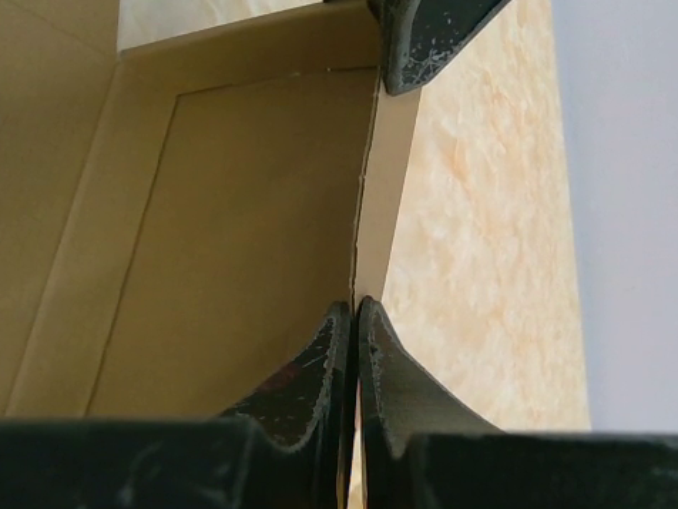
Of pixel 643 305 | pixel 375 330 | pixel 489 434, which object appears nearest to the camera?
pixel 489 434

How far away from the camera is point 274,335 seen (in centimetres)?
17.6

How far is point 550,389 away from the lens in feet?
2.08

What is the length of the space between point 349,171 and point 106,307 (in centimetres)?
12.3

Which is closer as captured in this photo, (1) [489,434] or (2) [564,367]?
(1) [489,434]

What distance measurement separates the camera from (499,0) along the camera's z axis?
0.12 m

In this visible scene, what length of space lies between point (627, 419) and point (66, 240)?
0.75m

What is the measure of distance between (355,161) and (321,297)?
0.04 m

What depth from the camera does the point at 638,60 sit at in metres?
0.56

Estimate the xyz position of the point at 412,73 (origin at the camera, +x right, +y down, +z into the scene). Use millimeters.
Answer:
(18, -45, 137)

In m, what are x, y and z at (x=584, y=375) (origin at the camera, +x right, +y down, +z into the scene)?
(0.327, 0.161, 0.729)

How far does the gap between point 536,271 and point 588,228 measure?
0.14 m

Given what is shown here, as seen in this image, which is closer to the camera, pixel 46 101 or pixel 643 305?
pixel 46 101

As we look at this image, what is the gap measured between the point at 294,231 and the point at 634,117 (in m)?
0.54

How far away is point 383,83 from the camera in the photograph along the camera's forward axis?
145 mm

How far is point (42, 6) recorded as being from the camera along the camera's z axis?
0.681ft

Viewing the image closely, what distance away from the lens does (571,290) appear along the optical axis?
0.67 m

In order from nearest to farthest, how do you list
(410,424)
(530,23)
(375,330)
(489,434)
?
(489,434) → (410,424) → (375,330) → (530,23)

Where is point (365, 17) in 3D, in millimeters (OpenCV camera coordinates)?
(8, -67, 155)

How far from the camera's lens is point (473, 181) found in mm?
466

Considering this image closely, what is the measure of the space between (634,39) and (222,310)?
0.56m

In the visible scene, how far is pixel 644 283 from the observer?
2.128 ft

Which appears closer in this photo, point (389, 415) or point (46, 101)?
point (389, 415)
